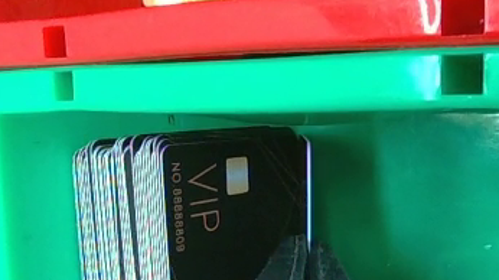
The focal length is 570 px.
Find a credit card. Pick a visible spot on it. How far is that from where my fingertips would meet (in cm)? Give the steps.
Where the fingertips would meet: pixel (308, 254), depth ≈ 14.9 cm
Credit card: pixel (183, 215), depth ≈ 15.6 cm
Ahead = object depth - fingertip depth = 15.6 - 14.9 = 0.7 cm
Right of the fingertips ≈ -3.4 cm
Down from the fingertips ≈ -1.0 cm
Distance = √(ahead² + right² + down²) = √(0.7² + (-3.4)² + (-1.0)²) = 3.6 cm
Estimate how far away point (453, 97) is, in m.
0.094
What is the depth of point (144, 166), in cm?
15.2
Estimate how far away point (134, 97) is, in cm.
12.0
